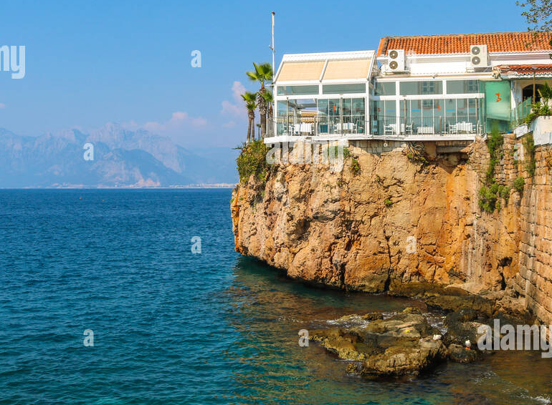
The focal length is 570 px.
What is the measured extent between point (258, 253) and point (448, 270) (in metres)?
13.0

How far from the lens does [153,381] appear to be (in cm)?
1906

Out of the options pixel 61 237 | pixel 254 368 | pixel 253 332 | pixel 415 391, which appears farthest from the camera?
pixel 61 237

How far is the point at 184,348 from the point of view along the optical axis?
22332mm

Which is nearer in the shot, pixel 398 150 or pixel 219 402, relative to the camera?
pixel 219 402

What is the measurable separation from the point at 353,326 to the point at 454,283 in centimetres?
807

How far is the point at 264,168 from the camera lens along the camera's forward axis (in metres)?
34.9

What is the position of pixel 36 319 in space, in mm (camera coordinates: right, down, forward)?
(-11270, 5505, 27781)

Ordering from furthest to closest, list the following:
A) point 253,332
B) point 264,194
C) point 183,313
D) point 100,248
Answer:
1. point 100,248
2. point 264,194
3. point 183,313
4. point 253,332

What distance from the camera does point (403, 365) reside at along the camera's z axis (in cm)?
1771

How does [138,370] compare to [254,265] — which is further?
[254,265]

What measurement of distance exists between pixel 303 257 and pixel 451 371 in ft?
46.9

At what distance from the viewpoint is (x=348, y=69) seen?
1317 inches

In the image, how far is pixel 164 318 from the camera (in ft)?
89.2

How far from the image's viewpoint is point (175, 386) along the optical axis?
60.9 ft

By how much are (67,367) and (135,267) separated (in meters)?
22.6

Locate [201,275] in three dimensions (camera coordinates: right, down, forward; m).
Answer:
(-4.89, 4.81, 38.14)

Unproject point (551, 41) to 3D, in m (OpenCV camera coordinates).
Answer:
(10.68, -6.27, 21.50)

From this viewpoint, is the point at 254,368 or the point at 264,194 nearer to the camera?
the point at 254,368

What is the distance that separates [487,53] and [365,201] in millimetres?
12319

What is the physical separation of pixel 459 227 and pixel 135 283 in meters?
20.0

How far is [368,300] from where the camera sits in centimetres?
2790

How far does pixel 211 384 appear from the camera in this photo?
18507 mm
